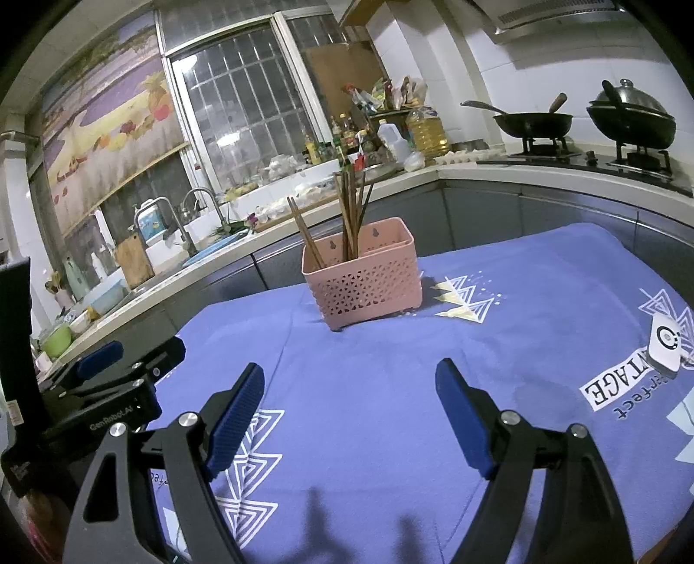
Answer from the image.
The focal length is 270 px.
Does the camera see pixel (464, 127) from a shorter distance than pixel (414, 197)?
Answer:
no
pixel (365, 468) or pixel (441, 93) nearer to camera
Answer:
pixel (365, 468)
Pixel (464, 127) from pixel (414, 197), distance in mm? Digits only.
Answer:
634
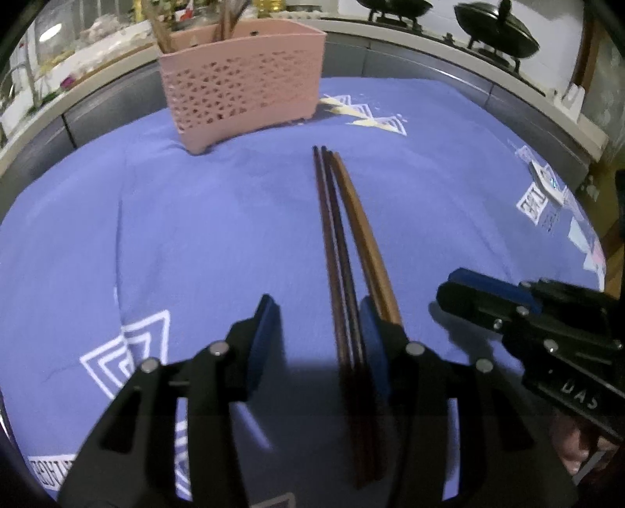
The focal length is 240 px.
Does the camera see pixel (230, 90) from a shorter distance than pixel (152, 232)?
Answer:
no
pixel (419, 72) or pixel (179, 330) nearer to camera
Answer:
pixel (179, 330)
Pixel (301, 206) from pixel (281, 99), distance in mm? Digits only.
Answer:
129
